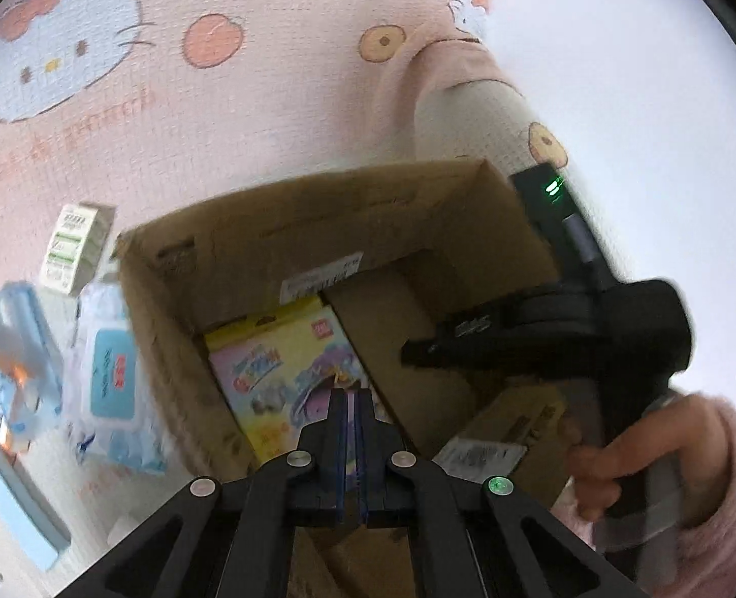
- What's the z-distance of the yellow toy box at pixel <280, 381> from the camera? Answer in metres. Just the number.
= 0.241
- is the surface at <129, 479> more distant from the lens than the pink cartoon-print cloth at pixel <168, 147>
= no
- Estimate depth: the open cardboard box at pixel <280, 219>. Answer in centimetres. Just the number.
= 16.4
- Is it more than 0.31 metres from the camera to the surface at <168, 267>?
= no
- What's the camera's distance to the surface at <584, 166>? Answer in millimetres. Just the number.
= 257
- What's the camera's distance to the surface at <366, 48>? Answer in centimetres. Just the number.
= 30.6
